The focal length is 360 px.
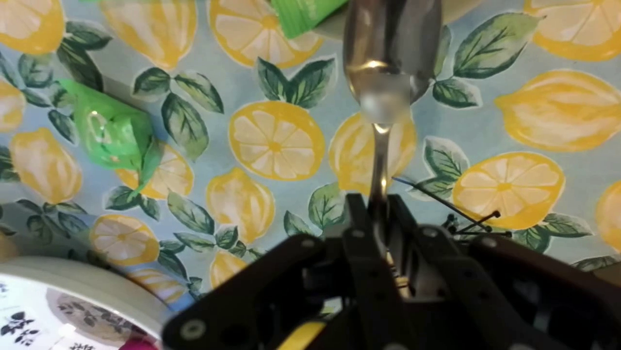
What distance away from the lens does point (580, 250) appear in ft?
1.006

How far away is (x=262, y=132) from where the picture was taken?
0.287 m

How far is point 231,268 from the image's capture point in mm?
380

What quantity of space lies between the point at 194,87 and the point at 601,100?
0.931ft

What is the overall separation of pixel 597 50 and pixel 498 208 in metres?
0.132

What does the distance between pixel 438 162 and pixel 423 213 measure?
0.053 m

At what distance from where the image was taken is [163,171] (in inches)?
12.80

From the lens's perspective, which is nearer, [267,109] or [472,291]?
[472,291]

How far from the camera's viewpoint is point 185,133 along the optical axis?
0.973 feet

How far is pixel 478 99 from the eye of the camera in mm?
246

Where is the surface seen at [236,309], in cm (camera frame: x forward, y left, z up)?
(9.0, 1.9, -3.4)

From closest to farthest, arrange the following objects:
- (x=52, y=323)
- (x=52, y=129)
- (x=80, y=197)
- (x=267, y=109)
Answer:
(x=267, y=109), (x=52, y=129), (x=80, y=197), (x=52, y=323)

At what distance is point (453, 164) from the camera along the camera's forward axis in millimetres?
279

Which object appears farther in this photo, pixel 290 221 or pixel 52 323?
pixel 52 323

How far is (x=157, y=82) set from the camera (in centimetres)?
27.3

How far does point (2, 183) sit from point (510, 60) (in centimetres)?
47.0

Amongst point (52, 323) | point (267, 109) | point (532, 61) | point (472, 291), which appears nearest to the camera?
point (472, 291)

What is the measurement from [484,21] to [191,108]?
0.704 feet

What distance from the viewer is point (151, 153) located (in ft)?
0.927

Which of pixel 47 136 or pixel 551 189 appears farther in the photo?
pixel 47 136

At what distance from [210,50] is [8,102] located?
0.637ft

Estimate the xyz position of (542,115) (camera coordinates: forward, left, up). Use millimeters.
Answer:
(245, -159, 42)

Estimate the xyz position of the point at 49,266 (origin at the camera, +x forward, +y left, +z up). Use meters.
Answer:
(0.356, 0.263, -0.090)
